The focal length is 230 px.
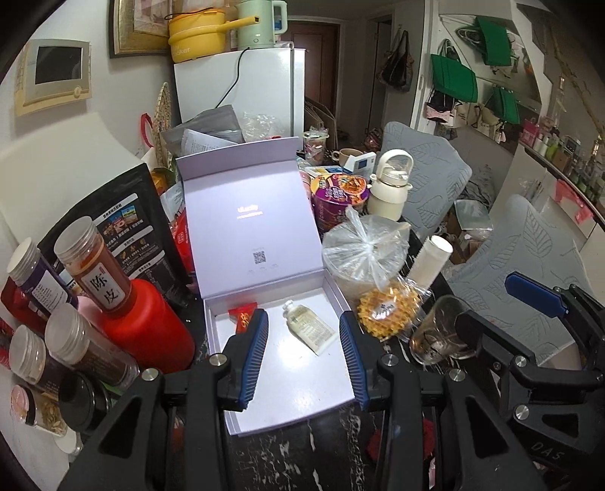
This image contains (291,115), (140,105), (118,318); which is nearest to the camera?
(118,318)

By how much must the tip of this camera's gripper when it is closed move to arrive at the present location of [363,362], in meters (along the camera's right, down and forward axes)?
(0.024, 0.005, -0.052)

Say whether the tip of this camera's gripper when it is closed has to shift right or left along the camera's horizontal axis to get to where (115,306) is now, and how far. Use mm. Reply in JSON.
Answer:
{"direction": "left", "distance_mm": 220}

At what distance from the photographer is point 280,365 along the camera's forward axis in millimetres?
338

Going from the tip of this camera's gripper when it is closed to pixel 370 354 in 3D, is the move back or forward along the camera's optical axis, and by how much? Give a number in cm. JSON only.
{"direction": "back", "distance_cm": 4.8}

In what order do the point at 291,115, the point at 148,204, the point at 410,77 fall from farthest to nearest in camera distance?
the point at 410,77
the point at 291,115
the point at 148,204

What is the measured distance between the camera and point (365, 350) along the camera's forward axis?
86mm

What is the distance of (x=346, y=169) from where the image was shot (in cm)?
65.3

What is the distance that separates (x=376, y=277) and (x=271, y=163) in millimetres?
285

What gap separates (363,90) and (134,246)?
10.845 feet

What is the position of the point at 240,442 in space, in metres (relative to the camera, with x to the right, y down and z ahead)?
(-0.089, 0.273, 0.249)

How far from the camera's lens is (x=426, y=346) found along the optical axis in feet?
0.97

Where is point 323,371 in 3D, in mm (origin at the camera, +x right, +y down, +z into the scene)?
(36, 182, 333)

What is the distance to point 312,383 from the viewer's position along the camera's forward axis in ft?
1.05

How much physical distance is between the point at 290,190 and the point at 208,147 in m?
0.21

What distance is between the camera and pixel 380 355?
3.24 inches

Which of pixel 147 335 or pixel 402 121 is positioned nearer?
pixel 147 335

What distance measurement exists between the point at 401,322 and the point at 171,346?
36.1 centimetres

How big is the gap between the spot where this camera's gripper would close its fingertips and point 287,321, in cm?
26.1

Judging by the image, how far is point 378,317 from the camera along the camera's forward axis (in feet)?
1.18

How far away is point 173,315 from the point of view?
29.9 centimetres

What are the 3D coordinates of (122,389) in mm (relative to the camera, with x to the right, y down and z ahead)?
(-219, 164, 186)

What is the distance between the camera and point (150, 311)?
0.24 metres

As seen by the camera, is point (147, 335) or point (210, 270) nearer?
point (147, 335)

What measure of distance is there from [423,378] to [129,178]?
364 mm

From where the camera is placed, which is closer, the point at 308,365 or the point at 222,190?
the point at 308,365

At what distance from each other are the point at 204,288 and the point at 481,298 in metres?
0.70
